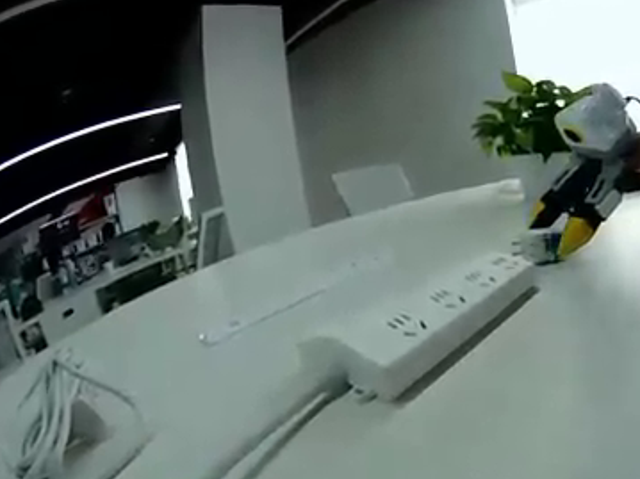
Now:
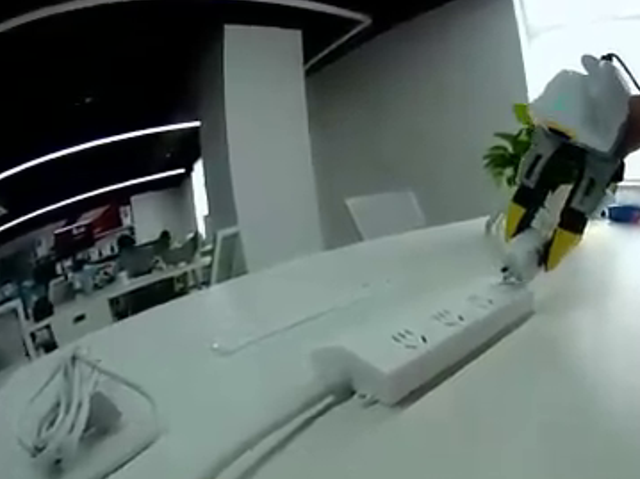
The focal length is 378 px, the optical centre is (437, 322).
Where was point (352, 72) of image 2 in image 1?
[334, 46]
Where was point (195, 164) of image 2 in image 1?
[177, 147]
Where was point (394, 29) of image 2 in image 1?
[377, 2]
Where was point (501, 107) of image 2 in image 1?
[490, 76]
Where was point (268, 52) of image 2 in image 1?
[247, 31]
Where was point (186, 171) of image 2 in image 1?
[169, 155]
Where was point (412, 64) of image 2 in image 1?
[396, 37]
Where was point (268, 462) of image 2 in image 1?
[264, 467]
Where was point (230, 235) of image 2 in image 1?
[215, 217]
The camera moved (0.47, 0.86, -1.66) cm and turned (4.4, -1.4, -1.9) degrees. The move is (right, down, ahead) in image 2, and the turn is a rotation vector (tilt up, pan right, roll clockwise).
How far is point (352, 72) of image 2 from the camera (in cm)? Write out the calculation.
In image 1: (334, 46)
Lens distortion: too large to triangulate
Depth by eye ≈ 292.8 cm
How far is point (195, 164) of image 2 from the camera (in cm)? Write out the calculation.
In image 1: (177, 147)
Lens distortion: too large to triangulate
Depth by eye ≈ 437.9 cm
